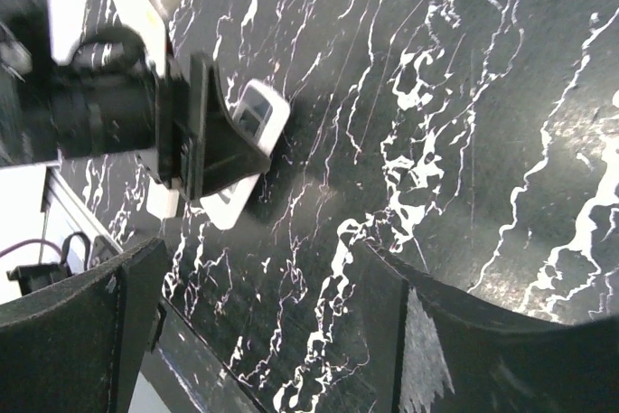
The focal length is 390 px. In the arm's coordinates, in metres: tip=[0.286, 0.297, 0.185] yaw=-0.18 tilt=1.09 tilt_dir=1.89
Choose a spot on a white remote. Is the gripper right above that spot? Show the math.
White remote: pixel (262, 110)
Going straight down, the gripper lands at: (428, 227)
Gap right in the picture ~ -0.133 m
Gap up in the picture ~ 0.100 m
Picture right, in the arm's axes = (cos(yaw), sin(yaw)) = (cos(-0.18), sin(-0.18)) = (0.984, -0.179)
Picture up, in the arm's axes = (-sin(yaw), cos(yaw)) = (0.179, 0.984)
Move = gap right * picture right + gap up * picture up = -0.133 * (0.984, -0.179) + 0.100 * (0.179, 0.984) = (-0.113, 0.122) m
Goal = tip + move = (0.286, 0.297) + (-0.113, 0.122) = (0.173, 0.419) m
Distance to move = sqrt((-0.113)**2 + 0.122**2) = 0.166 m
Lined up (within 0.02 m)? 0.166 >= 0.02, so no
